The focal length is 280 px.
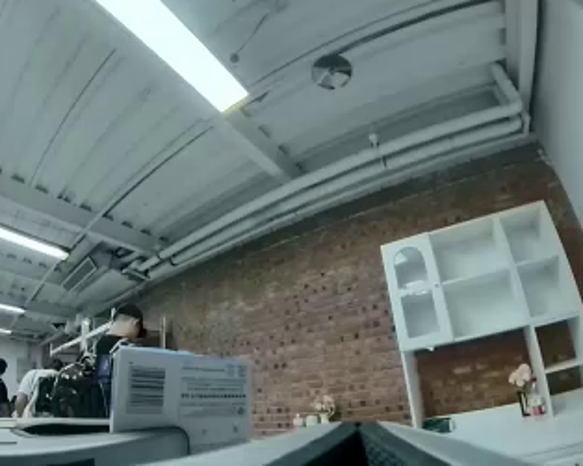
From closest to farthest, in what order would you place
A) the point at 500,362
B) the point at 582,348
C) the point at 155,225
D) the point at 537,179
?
the point at 582,348 < the point at 500,362 < the point at 537,179 < the point at 155,225

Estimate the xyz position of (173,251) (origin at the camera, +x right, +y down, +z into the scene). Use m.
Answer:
(-1.188, 0.165, 2.832)

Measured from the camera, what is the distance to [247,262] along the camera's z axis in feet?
9.132

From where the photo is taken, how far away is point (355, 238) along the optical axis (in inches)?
86.69

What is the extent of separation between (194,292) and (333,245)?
173.5 cm

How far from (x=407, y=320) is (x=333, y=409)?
0.854 metres

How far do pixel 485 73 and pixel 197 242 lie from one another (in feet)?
9.544

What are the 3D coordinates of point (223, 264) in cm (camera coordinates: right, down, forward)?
(-71.6, 32.0, 298.1)

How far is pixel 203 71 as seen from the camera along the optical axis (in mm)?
1365

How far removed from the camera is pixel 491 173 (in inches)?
69.23

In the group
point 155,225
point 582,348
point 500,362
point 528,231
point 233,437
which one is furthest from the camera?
point 155,225

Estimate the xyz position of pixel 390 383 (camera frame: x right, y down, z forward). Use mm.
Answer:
(634, 1006, 1608)

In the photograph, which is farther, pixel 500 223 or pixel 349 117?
pixel 349 117

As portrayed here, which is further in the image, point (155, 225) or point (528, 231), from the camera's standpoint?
point (155, 225)

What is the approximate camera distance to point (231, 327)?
2.592 metres

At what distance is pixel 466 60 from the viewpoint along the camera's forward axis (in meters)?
1.575

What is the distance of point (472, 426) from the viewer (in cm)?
111.9

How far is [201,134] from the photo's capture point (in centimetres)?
218.3

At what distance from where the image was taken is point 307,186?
7.012 feet

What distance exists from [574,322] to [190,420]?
5.900ft

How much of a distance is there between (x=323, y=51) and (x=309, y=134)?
0.713 meters

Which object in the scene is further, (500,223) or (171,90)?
(171,90)

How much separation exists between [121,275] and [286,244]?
7.795ft
